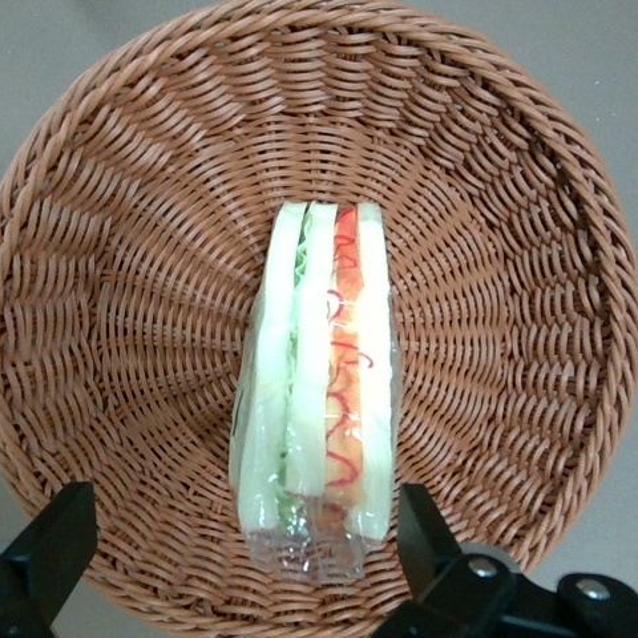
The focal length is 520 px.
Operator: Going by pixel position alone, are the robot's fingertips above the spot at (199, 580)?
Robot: yes
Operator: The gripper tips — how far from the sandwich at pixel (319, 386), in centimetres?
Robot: 4.2 centimetres
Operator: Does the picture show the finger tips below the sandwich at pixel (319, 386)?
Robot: yes
